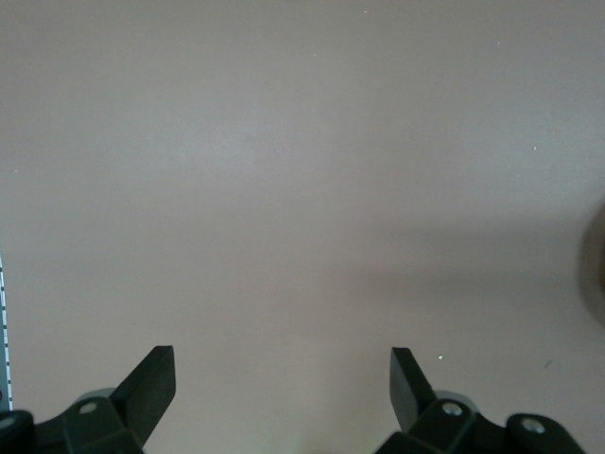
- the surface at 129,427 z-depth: 11.5 centimetres
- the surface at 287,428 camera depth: 70.8 centimetres
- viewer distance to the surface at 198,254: 67.5 centimetres
